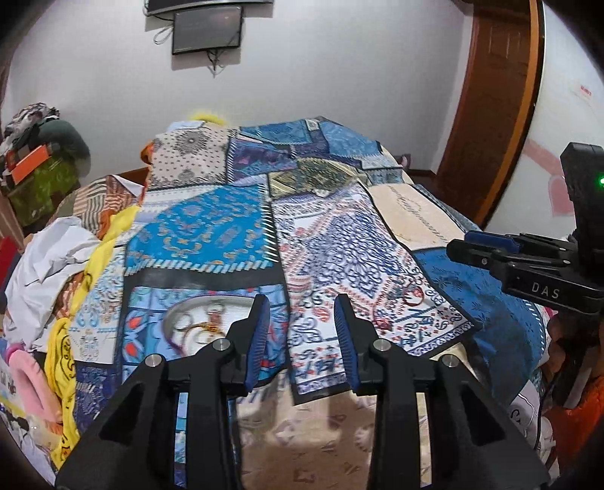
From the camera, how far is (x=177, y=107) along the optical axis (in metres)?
1.09

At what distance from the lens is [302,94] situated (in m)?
1.29

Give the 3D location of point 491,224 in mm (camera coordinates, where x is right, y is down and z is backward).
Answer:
(1096, -108, -1014)

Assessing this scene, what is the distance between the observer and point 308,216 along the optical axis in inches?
14.32

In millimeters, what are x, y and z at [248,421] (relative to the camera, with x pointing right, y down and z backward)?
(-44, 145, -143)

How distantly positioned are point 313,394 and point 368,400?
0.130 ft

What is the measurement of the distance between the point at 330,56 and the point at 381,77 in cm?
43.5

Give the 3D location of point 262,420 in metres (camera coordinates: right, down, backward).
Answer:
(-0.032, 0.142, -0.143)

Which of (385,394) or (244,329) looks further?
(244,329)

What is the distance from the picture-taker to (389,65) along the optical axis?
1.24 meters

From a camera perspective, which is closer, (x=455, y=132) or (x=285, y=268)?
(x=285, y=268)

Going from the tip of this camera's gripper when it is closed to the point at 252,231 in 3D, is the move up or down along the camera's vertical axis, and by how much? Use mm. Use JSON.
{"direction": "up", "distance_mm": 51}

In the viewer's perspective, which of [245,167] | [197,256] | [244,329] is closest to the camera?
[244,329]

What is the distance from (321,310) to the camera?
0.21 metres

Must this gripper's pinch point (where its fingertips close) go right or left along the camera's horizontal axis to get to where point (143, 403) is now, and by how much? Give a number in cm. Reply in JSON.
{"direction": "left", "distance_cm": 4.7}

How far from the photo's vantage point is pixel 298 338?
18.6 centimetres

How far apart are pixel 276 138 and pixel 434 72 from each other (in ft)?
5.61

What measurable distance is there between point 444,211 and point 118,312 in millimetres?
570

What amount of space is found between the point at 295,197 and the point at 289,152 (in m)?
0.37

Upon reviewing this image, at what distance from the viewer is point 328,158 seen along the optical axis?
597 mm

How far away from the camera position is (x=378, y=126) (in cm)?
160.7

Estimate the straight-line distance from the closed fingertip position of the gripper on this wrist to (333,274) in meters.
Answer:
0.11

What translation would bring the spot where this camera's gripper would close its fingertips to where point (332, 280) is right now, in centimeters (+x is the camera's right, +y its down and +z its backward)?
(3.0, 0.3, -9.9)

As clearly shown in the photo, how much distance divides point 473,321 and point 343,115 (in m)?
1.64

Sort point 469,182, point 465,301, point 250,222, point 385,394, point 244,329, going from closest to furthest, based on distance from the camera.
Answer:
point 385,394 → point 244,329 → point 465,301 → point 250,222 → point 469,182

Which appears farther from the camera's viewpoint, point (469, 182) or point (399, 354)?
point (469, 182)

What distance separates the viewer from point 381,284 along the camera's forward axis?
0.23 meters
